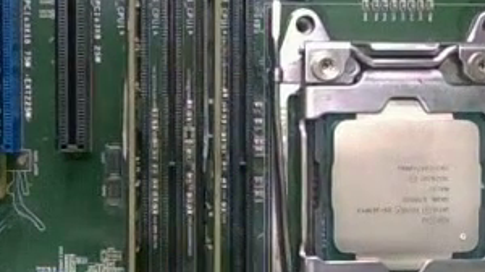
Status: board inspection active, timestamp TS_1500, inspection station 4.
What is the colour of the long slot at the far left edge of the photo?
The slot is blue.
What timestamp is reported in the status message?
TS_1500
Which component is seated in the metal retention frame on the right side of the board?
A processor with a flat metal lid is seated in the frame.
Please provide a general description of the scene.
The photo shows a close view of a computer circuit board. Several long, narrow slots run vertically across the left and centre of the view. Metal hardware occupies much of the right side.
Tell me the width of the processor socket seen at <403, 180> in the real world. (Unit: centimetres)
Maybe 4.5 centimeters.
